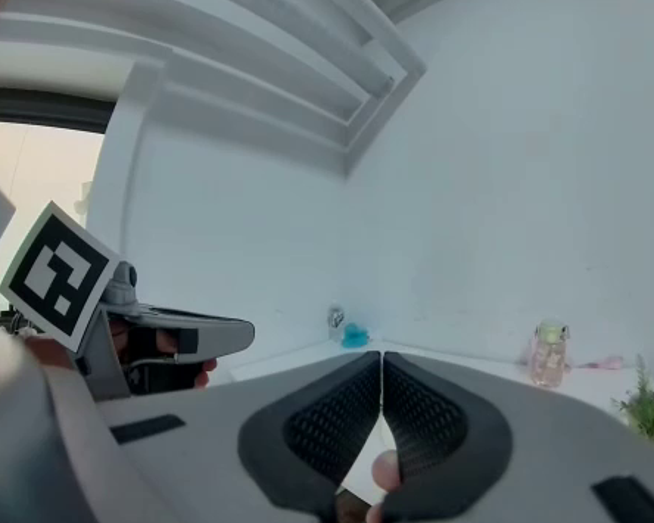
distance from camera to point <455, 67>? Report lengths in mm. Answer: Approximately 633 millimetres
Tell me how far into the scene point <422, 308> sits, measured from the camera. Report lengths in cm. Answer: Approximately 82.0 centimetres
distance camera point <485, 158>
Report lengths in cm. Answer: Approximately 59.3 centimetres
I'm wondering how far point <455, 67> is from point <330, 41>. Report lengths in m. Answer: Approximately 0.541 metres
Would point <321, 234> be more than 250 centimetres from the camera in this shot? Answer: No
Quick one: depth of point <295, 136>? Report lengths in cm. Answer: Approximately 98.6 centimetres
